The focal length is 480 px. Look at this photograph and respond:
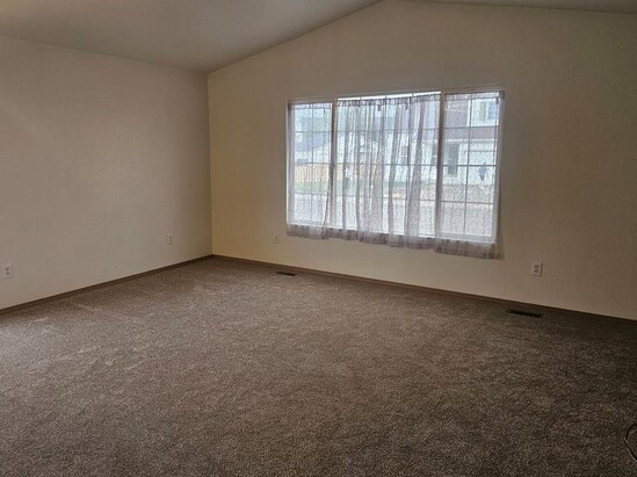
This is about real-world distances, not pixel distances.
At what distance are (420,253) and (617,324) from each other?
167 centimetres

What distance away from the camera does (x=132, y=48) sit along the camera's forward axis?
176 inches

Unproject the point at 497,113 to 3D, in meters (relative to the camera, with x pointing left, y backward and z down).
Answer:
(-1.51, -4.17, -1.06)

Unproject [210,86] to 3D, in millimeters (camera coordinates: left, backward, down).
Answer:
(1304, -5762, -1834)

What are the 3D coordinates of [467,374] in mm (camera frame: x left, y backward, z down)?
(-898, -2979, 823)

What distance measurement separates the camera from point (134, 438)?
2.24m

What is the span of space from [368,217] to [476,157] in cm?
119

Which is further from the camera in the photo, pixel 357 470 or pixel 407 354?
pixel 407 354

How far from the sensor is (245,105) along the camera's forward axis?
18.1 feet

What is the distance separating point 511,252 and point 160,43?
3.73 metres

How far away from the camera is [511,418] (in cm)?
250

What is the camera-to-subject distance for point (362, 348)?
10.9 ft

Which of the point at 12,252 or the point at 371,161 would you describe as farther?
the point at 371,161

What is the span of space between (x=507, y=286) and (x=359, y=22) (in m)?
2.84

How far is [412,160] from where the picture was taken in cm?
458

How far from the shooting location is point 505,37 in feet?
13.4

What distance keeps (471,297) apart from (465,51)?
2.19m

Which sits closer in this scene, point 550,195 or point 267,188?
point 550,195

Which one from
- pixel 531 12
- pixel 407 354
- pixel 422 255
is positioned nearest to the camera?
pixel 407 354

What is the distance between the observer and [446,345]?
342 cm

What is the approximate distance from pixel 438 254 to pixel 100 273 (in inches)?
131

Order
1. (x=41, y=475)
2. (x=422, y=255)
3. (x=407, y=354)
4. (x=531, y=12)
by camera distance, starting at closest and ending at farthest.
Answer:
(x=41, y=475)
(x=407, y=354)
(x=531, y=12)
(x=422, y=255)

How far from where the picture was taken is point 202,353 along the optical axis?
3199mm
